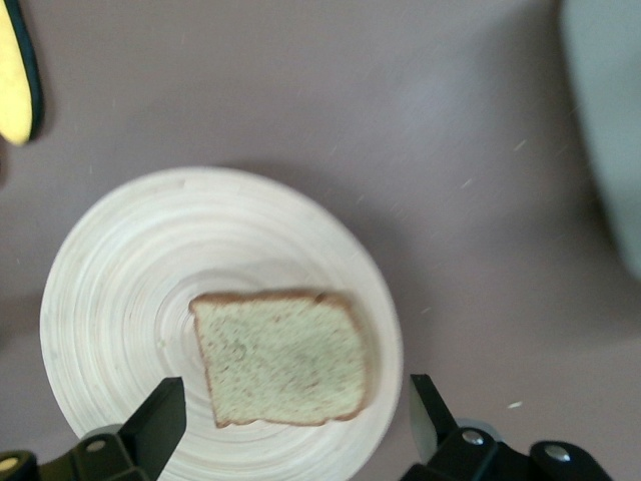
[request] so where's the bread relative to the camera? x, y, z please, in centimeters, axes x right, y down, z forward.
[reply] [-3.3, 9.2, 31.1]
